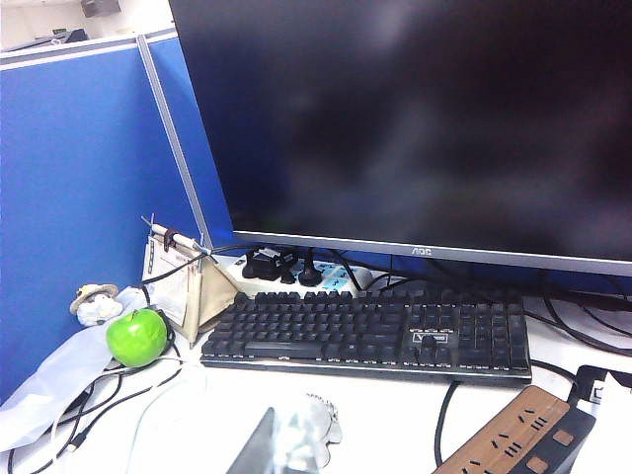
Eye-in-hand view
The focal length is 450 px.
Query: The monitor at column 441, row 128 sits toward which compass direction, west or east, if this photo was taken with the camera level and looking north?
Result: East.
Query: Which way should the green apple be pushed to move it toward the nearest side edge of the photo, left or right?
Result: Left.
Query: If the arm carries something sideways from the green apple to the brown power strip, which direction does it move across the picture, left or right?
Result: Right.
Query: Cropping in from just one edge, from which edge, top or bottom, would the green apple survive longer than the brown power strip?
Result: Bottom.
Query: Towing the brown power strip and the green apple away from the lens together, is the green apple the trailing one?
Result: No.
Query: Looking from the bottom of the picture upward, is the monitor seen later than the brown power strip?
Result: Yes.
